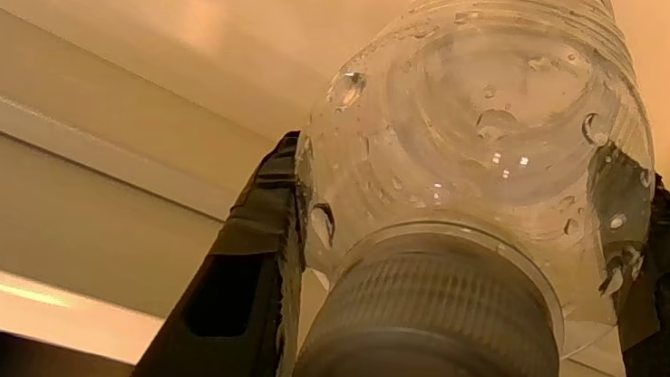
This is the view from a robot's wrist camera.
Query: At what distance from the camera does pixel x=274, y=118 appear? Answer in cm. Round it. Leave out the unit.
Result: 27
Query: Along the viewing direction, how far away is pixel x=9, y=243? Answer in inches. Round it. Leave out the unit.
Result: 6
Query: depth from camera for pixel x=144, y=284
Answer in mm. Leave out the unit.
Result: 168
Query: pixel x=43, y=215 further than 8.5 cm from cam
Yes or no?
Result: yes
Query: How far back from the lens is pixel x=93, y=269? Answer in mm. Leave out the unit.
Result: 163
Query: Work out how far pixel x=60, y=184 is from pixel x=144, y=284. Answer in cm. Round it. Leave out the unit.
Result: 4
